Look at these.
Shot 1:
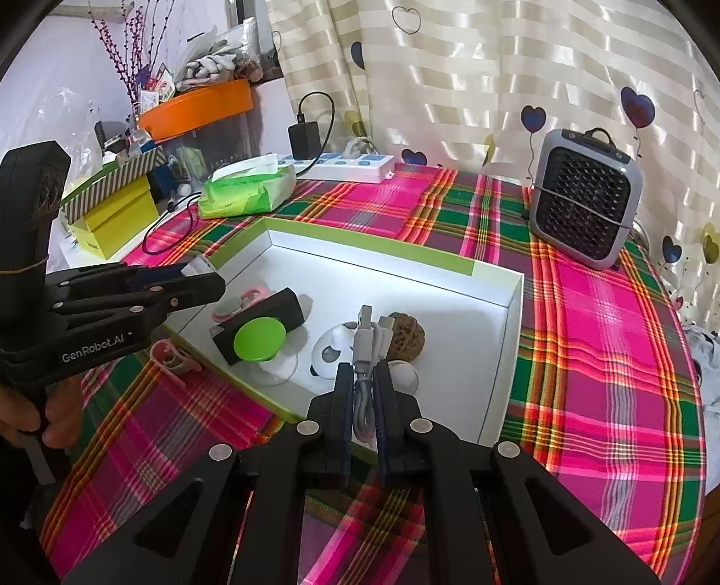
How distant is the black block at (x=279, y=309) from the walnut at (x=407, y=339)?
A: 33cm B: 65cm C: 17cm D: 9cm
D
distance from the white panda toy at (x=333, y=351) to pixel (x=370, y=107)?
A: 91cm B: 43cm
B
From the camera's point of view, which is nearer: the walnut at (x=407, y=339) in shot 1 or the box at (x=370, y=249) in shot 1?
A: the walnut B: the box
A
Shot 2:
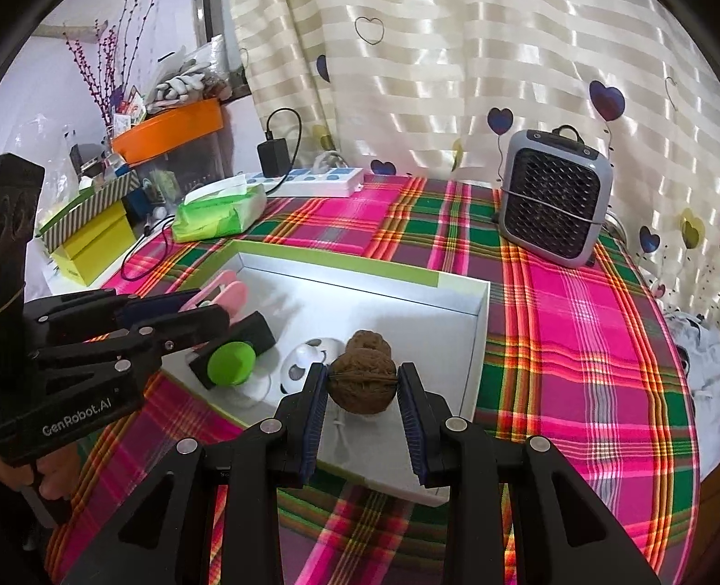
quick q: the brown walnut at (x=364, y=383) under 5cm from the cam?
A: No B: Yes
A
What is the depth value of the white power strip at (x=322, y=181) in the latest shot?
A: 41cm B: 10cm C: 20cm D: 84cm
A
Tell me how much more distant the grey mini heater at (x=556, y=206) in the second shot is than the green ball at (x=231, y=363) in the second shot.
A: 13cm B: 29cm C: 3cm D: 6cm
D
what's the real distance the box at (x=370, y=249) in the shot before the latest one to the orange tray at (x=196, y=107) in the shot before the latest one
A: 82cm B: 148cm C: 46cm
C
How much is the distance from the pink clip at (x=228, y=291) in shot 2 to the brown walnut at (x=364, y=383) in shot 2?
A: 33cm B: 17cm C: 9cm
C
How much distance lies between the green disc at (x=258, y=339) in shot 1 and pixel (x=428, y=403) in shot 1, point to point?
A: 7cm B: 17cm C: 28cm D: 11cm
D
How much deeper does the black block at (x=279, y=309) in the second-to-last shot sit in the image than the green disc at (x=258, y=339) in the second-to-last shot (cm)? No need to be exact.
3cm.
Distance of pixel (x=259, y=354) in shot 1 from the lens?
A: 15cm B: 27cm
A
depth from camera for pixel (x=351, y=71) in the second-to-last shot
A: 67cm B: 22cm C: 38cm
C
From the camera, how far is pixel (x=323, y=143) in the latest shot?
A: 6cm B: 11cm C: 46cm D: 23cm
C
